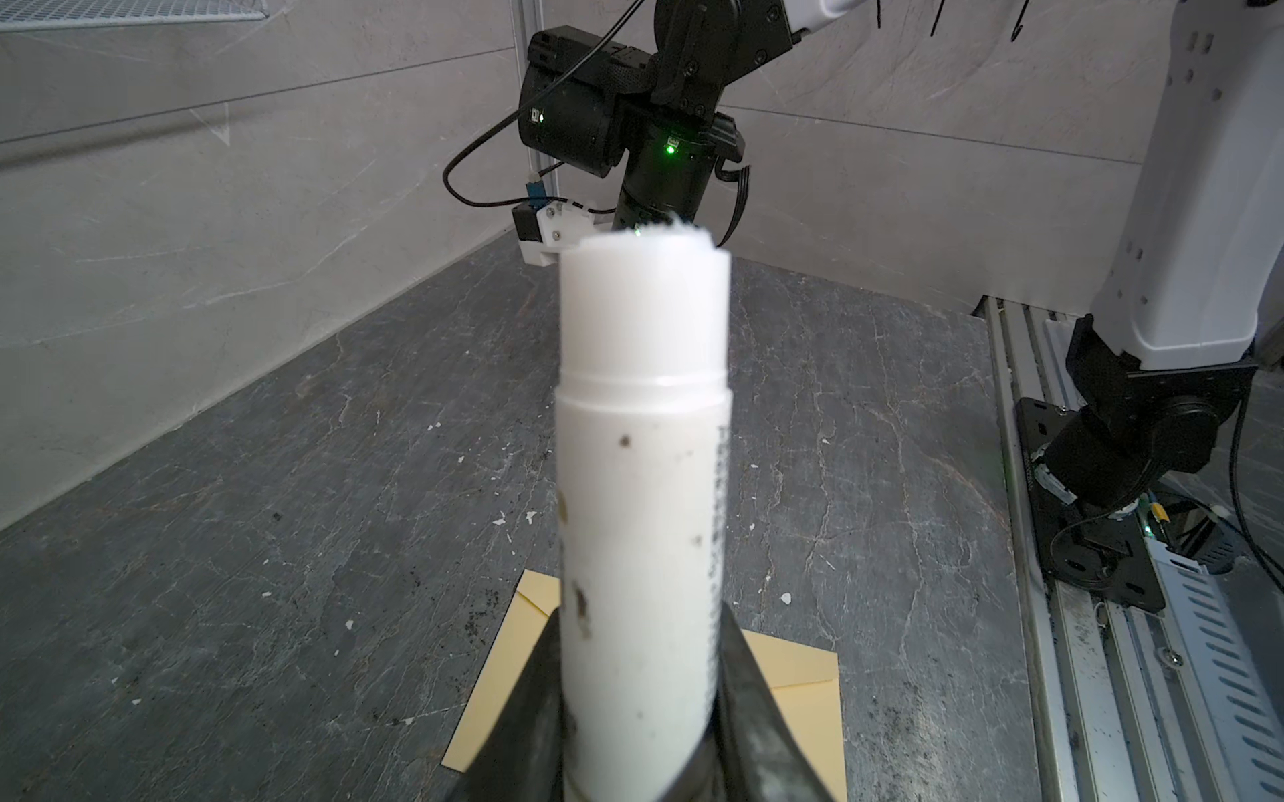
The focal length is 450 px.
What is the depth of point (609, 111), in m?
0.276
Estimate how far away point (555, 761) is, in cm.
6.5
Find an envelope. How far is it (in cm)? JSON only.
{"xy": [800, 670], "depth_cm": 28.7}
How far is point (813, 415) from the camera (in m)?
0.452
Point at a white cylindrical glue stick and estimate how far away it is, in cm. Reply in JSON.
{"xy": [644, 396], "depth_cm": 5.3}
